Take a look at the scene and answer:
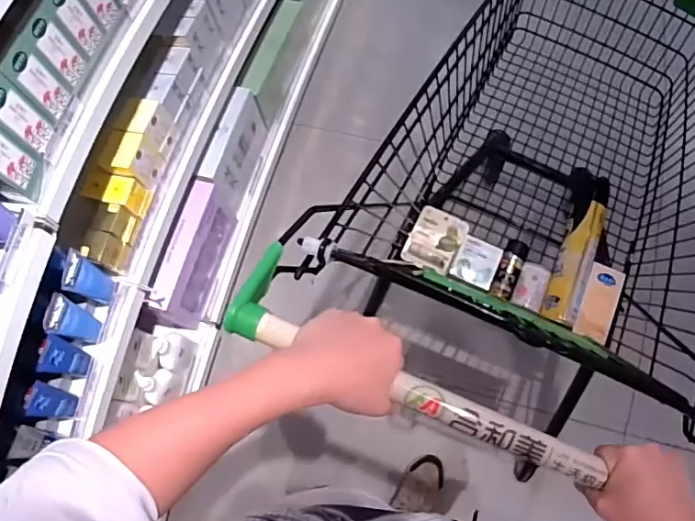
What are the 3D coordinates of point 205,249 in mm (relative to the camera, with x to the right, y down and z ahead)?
(-318, -29, 1252)

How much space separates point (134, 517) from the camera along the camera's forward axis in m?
0.311

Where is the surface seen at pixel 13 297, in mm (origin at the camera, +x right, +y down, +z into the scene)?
(-449, 35, 667)

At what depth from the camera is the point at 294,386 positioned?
389mm

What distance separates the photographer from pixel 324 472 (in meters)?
1.286

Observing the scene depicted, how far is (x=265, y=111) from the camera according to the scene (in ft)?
4.566

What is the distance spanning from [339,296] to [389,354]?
1.007m

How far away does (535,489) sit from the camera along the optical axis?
4.210ft

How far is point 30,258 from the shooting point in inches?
27.02

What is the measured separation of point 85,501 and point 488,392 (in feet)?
3.930

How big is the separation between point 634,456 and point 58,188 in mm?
767

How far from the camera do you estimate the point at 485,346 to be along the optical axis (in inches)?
53.87

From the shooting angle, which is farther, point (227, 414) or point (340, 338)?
point (340, 338)

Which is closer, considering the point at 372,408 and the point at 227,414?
the point at 227,414

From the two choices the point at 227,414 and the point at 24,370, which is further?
the point at 24,370

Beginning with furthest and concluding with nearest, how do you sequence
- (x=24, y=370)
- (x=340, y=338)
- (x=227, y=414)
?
1. (x=24, y=370)
2. (x=340, y=338)
3. (x=227, y=414)

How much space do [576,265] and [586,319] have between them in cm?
9.8

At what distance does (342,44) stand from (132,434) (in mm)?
1618

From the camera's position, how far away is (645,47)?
3.105ft

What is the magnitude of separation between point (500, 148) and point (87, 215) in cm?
79.6

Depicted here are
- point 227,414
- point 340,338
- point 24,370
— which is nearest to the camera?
point 227,414

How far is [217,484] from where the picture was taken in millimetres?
1349

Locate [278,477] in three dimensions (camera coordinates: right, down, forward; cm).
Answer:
(-17.3, 53.1, 131.1)
